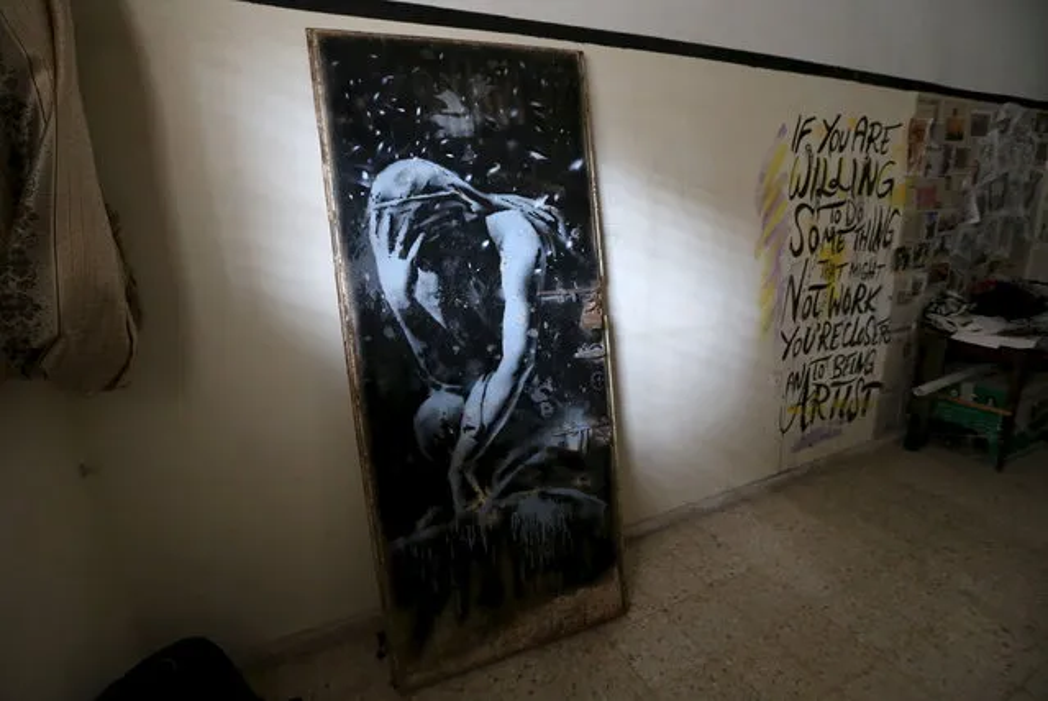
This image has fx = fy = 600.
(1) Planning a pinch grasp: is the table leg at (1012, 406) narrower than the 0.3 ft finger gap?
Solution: yep
